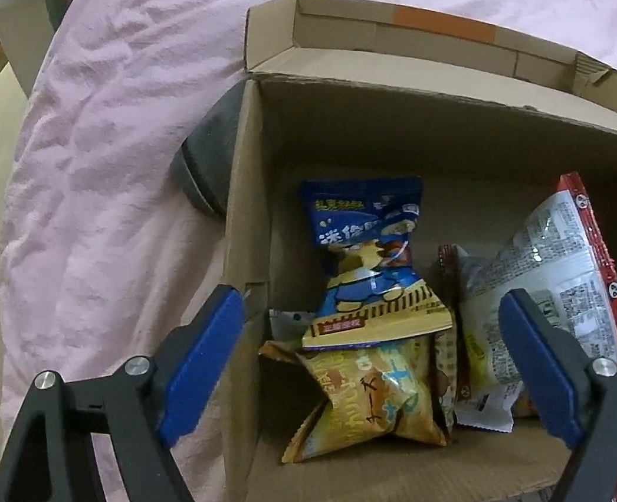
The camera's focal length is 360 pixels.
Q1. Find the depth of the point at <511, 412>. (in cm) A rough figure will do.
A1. 19

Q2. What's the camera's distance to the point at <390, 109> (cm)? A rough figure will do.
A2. 15

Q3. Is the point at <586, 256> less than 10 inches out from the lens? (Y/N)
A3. Y.

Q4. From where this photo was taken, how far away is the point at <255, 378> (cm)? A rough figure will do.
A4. 18

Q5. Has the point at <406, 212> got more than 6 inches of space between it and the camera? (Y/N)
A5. Y.

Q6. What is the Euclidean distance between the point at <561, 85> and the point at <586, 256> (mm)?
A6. 241

